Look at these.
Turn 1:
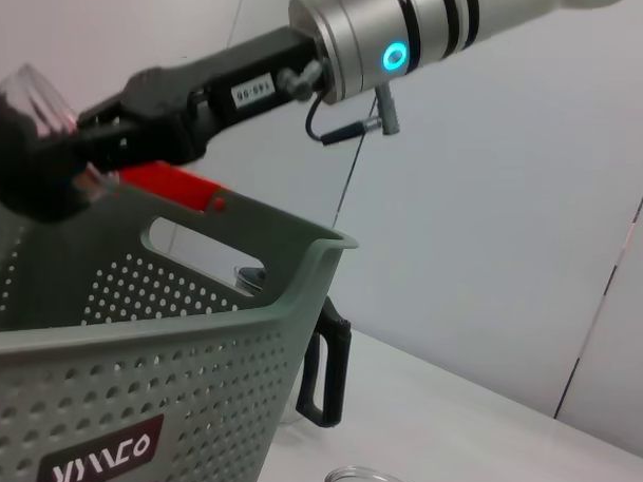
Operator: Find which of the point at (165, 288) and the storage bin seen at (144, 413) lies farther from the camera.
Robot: the point at (165, 288)
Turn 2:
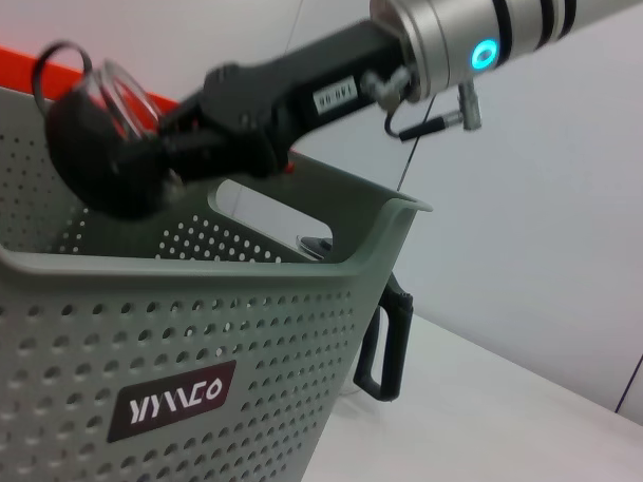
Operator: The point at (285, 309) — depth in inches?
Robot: 10.9 inches
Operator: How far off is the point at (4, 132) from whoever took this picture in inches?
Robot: 15.9 inches
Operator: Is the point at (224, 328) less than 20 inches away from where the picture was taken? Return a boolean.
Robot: true
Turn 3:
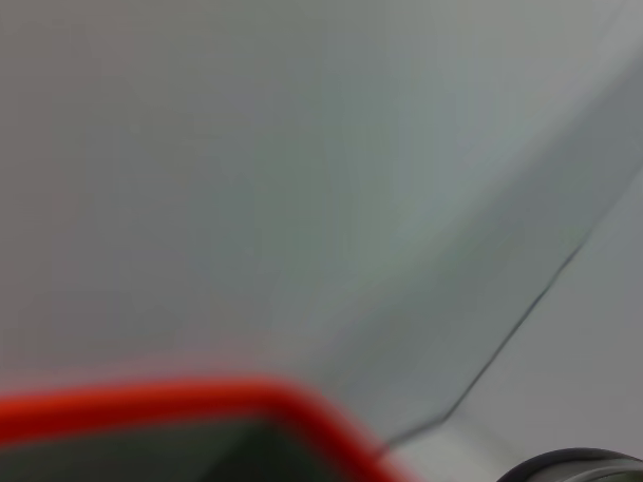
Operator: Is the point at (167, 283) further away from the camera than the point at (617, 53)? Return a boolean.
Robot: false
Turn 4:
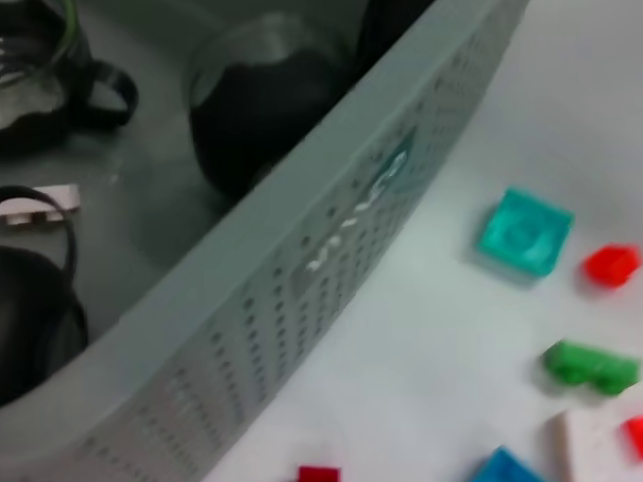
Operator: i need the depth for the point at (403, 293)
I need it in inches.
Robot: 10.9 inches
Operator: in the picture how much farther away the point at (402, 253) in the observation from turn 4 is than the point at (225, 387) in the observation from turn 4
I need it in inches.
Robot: 4.6 inches
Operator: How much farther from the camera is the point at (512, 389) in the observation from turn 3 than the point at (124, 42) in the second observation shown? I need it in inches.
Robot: 14.0 inches
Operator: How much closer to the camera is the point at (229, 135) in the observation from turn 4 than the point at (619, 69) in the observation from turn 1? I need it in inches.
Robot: 24.5 inches
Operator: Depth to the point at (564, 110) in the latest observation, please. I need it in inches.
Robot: 13.0 inches
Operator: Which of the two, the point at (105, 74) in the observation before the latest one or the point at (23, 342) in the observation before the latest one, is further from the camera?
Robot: the point at (23, 342) in the observation before the latest one
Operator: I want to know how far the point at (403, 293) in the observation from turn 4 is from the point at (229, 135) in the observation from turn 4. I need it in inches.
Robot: 4.0 inches
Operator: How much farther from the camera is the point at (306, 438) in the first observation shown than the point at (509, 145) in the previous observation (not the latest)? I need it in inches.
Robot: 2.9 inches
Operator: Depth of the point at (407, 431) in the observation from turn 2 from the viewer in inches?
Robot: 21.3 inches
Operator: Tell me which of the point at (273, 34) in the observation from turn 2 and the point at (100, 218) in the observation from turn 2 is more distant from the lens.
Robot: the point at (273, 34) in the observation from turn 2
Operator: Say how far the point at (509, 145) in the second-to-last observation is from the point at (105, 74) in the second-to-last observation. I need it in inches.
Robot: 13.0 inches
